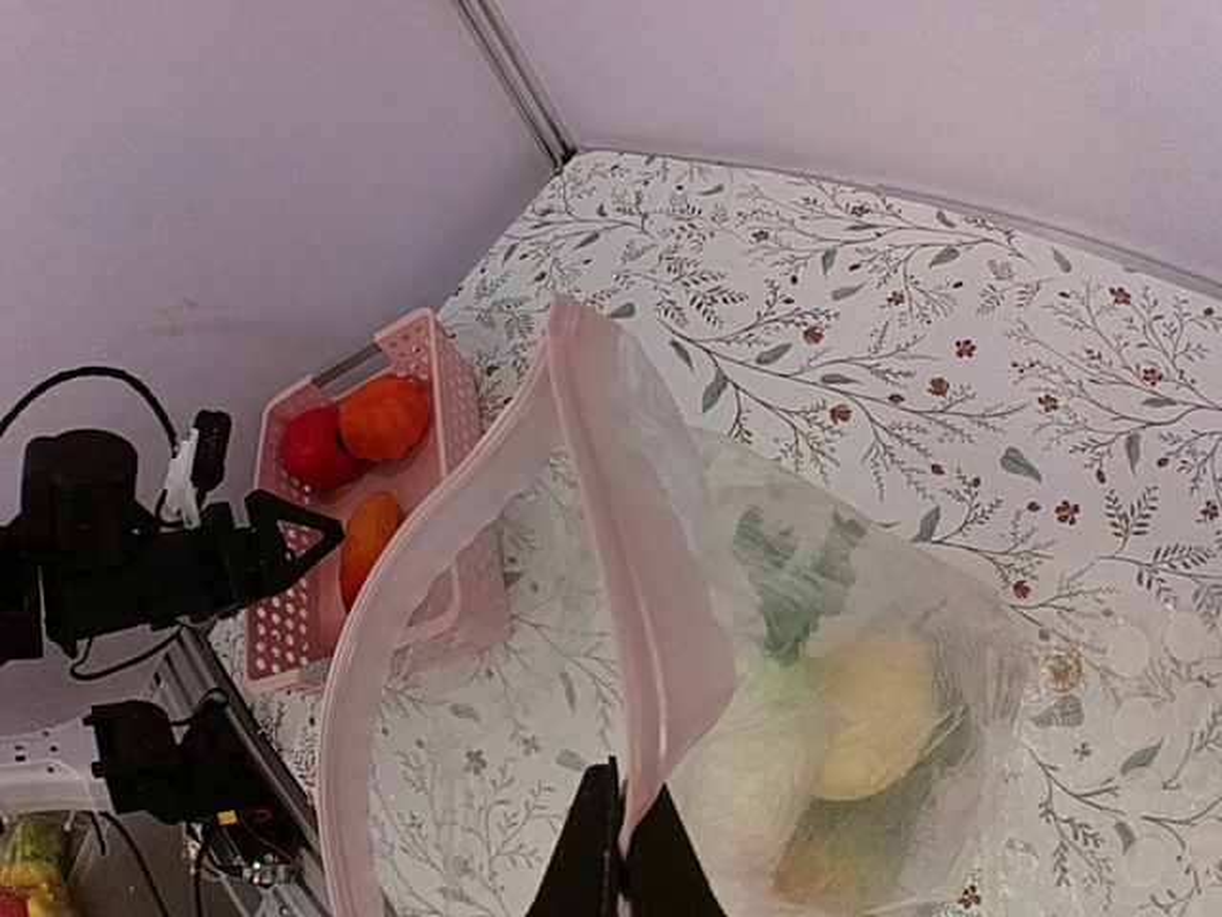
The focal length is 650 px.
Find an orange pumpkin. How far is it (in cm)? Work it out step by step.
Location: (384, 415)
Opposite edges: (351, 452), (416, 387)
Size in pixels = √((416 - 351)² + (452 - 387)²) = 92 px
Real size ≈ 8.2 cm
Depth = focal length · real size / size in pixels = 650 · 8.2 / 92 = 57.9 cm
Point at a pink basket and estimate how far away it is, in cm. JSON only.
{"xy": [294, 629], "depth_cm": 48.9}
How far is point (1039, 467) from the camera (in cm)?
36.0
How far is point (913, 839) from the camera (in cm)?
28.4
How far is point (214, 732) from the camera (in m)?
0.489
